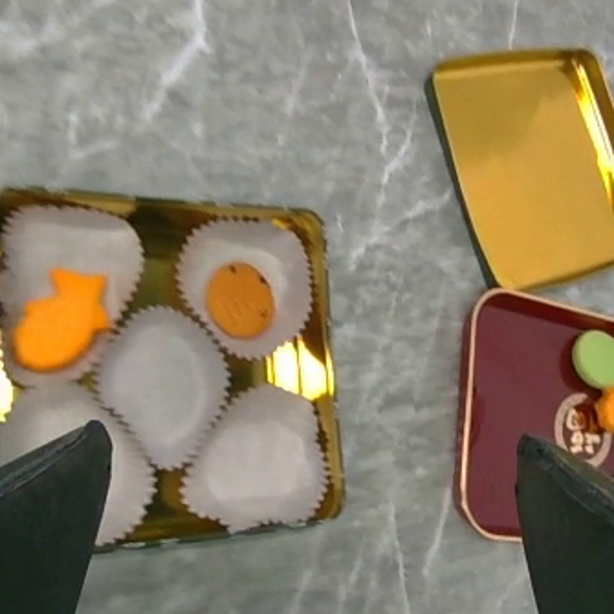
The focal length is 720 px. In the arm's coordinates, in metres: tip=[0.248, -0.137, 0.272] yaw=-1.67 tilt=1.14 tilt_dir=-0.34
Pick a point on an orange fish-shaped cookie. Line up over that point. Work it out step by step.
Orange fish-shaped cookie: at (57, 328)
Where the gripper would land: (94, 480)
Error right in the picture ~ -0.027 m
Error up in the picture ~ 0.073 m
Picture right, in the arm's axes = (cos(yaw), sin(yaw)) = (cos(-1.67), sin(-1.67)) = (-0.099, -0.995)
Picture up, in the arm's axes = (-sin(yaw), cos(yaw)) = (0.995, -0.099)
Move = error right * picture right + error up * picture up = -0.027 * (-0.099, -0.995) + 0.073 * (0.995, -0.099) = (0.075, 0.020) m
New position = tip + move = (0.248, -0.137) + (0.075, 0.020) = (0.323, -0.117) m
Distance to move = sqrt(0.075**2 + 0.020**2) = 0.078 m
Lined up before moving (within 0.02 m)? 0.078 >= 0.02, so no
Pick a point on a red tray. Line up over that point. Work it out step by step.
Red tray: at (521, 389)
Where the gripper would land: (94, 480)
Error right in the picture ~ 0.283 m
Error up in the picture ~ 0.072 m
Picture right, in the arm's axes = (cos(yaw), sin(yaw)) = (cos(-1.67), sin(-1.67)) = (-0.099, -0.995)
Picture up, in the arm's axes = (-sin(yaw), cos(yaw)) = (0.995, -0.099)
Move = error right * picture right + error up * picture up = 0.283 * (-0.099, -0.995) + 0.072 * (0.995, -0.099) = (0.044, -0.289) m
New position = tip + move = (0.248, -0.137) + (0.044, -0.289) = (0.292, -0.426) m
Distance to move = sqrt(0.044**2 + (-0.289)**2) = 0.292 m
Lined up before moving (within 0.02 m)? 0.292 >= 0.02, so no
